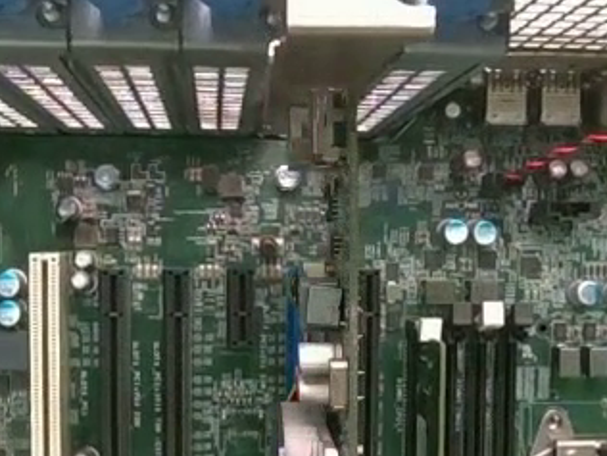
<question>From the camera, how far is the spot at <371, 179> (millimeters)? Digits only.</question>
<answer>255</answer>
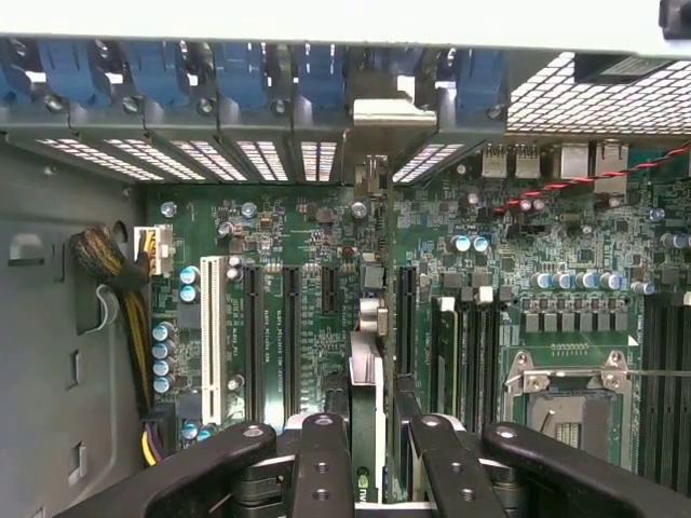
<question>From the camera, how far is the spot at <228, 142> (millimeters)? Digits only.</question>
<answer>134</answer>
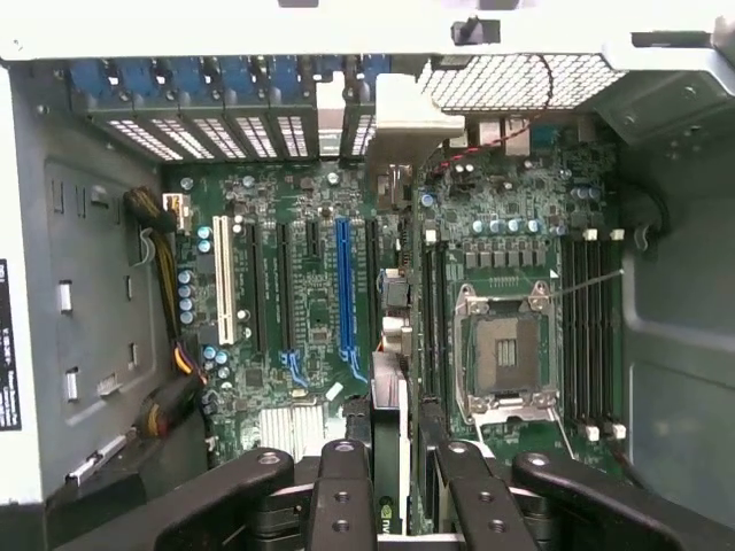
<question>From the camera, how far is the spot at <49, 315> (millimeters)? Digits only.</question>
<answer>182</answer>
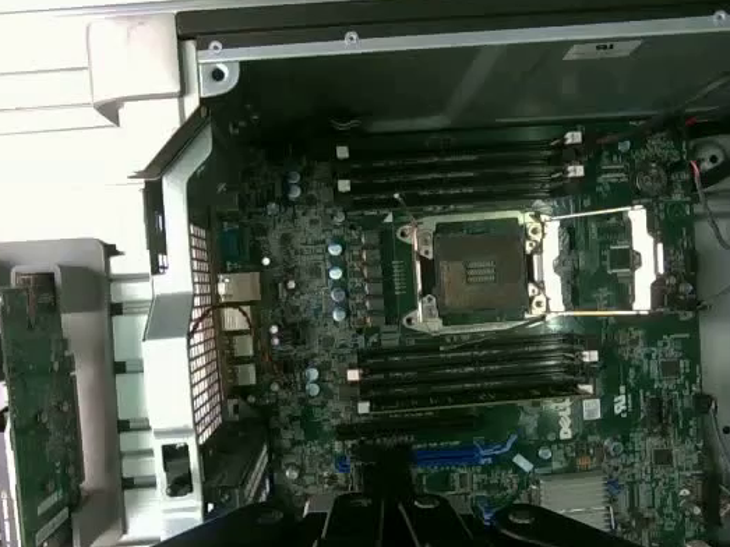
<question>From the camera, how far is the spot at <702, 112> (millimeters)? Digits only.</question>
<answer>358</answer>
